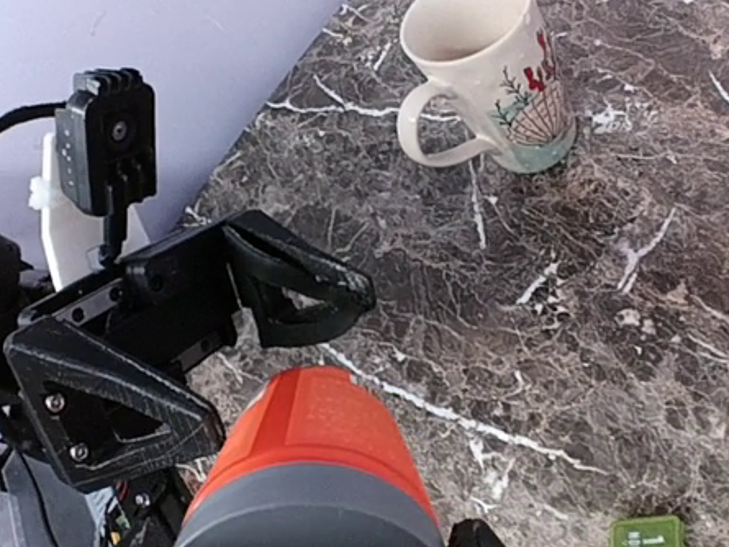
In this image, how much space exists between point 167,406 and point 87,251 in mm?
104

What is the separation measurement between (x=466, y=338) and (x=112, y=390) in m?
0.280

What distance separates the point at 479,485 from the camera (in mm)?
343

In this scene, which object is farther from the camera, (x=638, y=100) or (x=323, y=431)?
(x=638, y=100)

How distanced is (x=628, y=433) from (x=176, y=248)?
27.4 centimetres

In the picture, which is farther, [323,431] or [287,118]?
[287,118]

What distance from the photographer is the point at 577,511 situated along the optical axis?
30.4 centimetres

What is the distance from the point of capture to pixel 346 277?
0.227 meters

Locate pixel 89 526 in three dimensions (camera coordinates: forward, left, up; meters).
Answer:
(0.515, 0.292, -0.278)

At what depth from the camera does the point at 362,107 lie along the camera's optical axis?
0.553 metres

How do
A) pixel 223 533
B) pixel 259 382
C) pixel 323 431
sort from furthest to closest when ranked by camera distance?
pixel 259 382 → pixel 323 431 → pixel 223 533

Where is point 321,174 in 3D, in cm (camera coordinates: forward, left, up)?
(54.4, 4.1, 9.7)

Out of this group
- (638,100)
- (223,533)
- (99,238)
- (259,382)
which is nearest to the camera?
(223,533)

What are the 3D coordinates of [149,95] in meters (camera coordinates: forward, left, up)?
(0.200, 0.083, 0.070)

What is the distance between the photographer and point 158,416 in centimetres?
15.3

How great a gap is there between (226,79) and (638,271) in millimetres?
528

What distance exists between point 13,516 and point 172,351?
578 mm

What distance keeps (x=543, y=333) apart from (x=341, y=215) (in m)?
0.221

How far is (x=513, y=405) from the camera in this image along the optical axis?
13.93 inches

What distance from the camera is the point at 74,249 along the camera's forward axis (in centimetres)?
21.5

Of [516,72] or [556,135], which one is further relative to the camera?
[556,135]

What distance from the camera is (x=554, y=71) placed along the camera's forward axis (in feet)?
1.128

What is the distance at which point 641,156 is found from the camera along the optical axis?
14.62 inches
